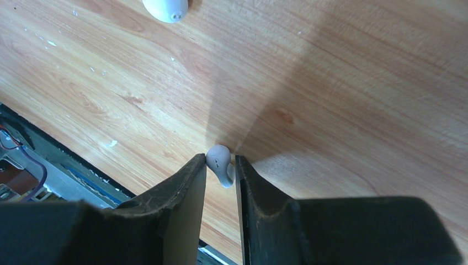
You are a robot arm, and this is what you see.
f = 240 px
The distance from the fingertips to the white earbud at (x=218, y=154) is 0.007 metres.
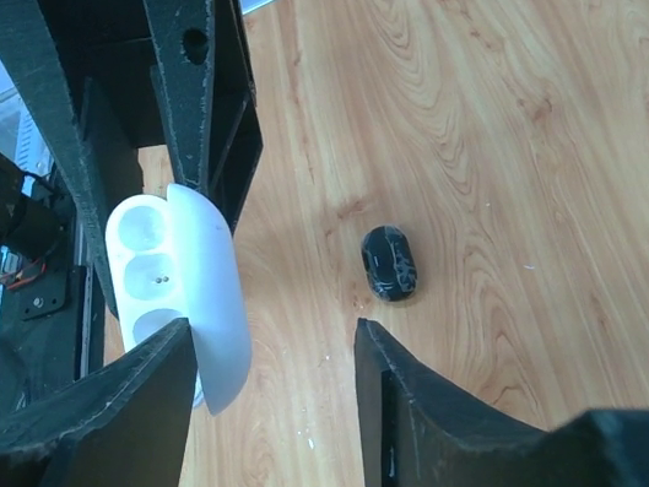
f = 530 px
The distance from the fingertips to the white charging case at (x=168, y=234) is 0.041 metres.
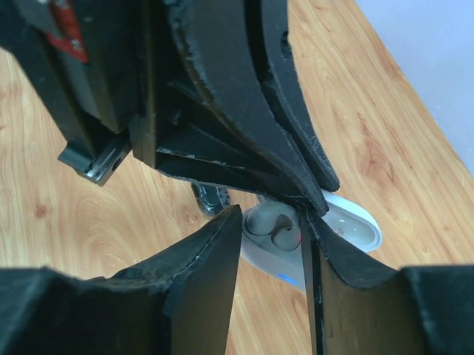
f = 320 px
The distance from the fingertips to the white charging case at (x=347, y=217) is 0.035 metres.
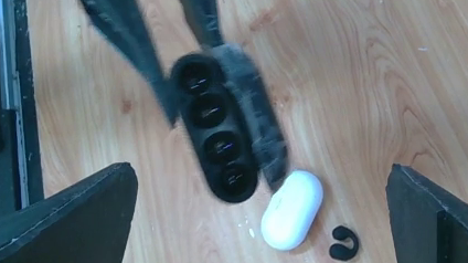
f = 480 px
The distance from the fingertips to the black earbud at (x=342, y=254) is 0.248 metres.
